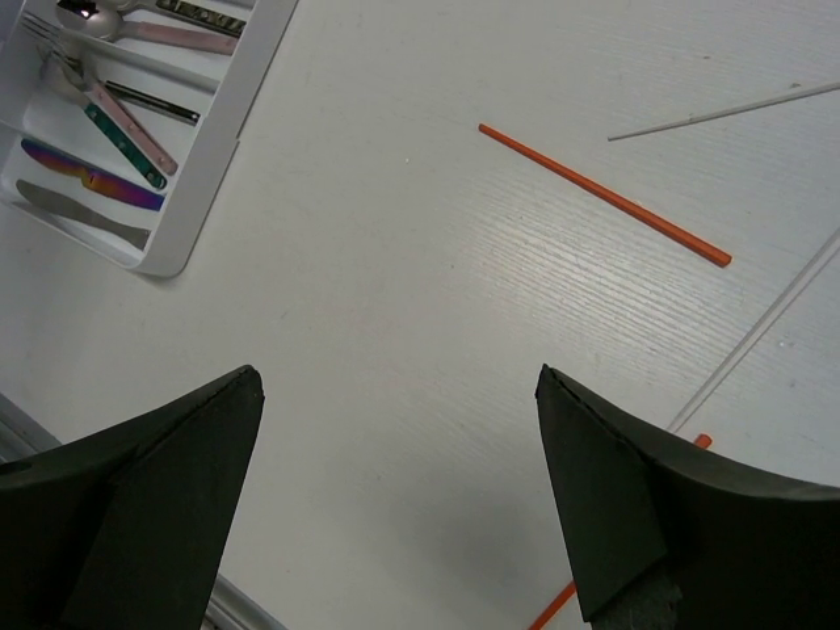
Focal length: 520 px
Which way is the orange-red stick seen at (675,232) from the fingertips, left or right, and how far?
16.5 centimeters right
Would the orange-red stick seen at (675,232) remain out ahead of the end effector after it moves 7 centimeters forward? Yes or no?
Yes
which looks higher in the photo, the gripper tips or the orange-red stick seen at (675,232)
The orange-red stick seen at (675,232)
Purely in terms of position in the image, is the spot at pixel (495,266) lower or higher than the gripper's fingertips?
Higher
